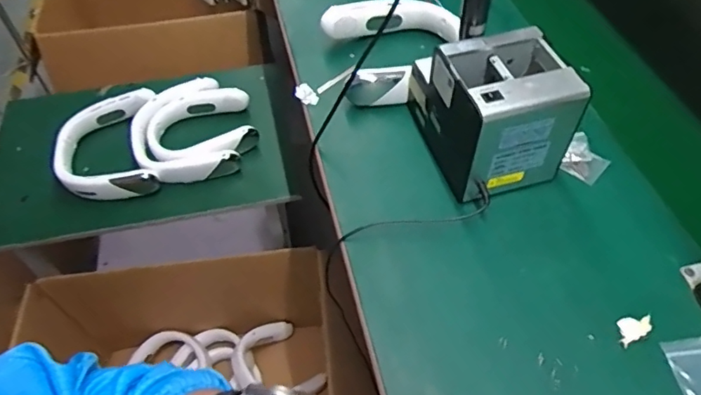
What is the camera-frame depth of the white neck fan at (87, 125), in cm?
101.0
